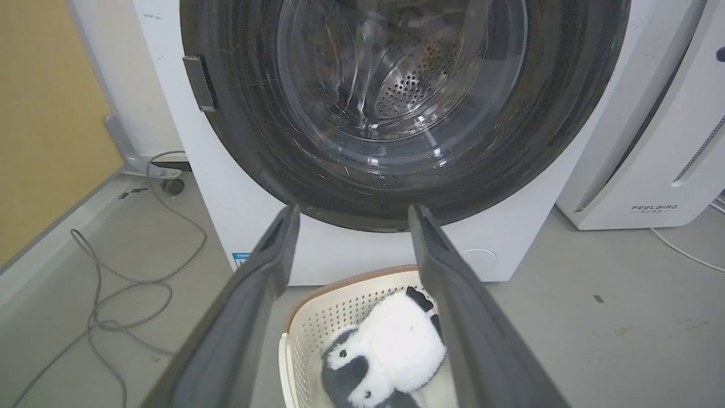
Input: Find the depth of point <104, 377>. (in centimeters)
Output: around 48.6 cm
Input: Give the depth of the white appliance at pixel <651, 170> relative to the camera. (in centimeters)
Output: around 63.9 cm
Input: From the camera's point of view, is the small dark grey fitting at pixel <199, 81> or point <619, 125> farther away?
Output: point <619, 125>
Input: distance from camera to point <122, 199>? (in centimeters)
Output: around 91.6 cm
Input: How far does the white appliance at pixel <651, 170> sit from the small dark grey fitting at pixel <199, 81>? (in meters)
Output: around 0.955 m
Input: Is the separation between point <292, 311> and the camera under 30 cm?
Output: no
